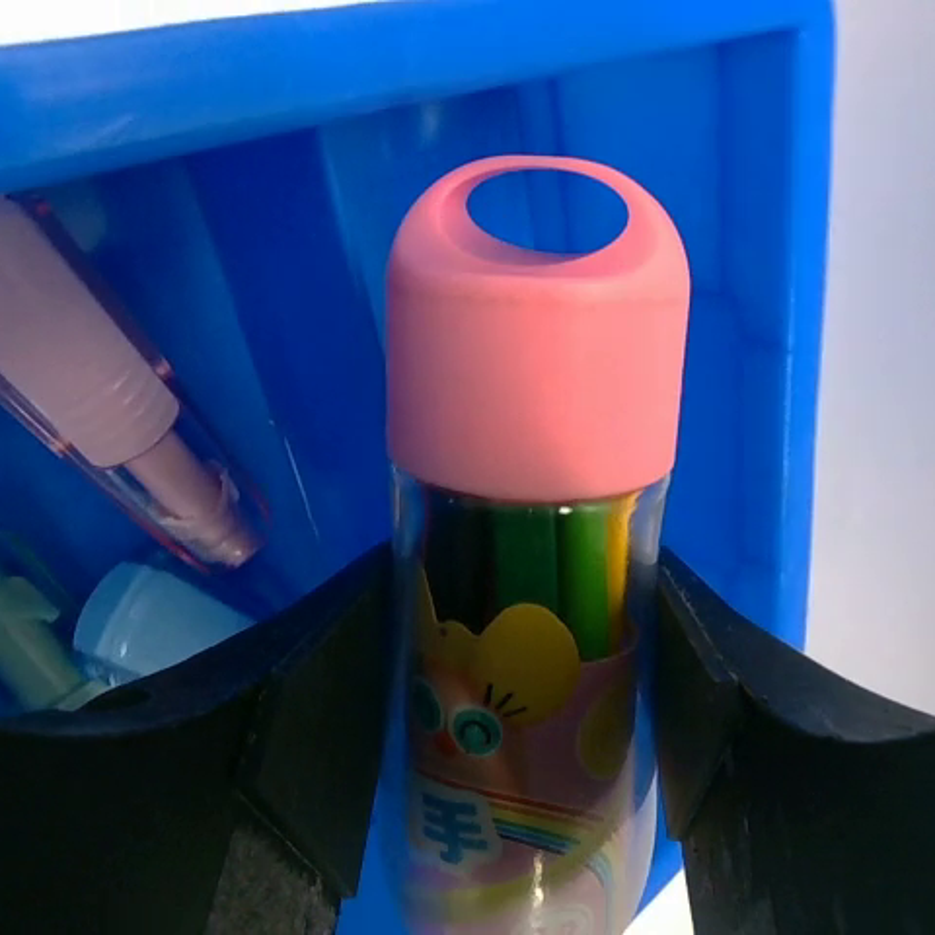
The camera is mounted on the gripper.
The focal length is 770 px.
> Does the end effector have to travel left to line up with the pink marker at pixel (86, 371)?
yes
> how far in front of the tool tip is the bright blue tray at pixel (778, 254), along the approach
~4.3 cm
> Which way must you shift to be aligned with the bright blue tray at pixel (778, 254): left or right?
right
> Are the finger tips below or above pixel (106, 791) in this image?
above
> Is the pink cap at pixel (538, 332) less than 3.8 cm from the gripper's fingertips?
no
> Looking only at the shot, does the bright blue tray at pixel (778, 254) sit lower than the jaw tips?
no
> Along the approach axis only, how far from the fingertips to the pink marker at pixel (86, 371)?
~1.6 cm
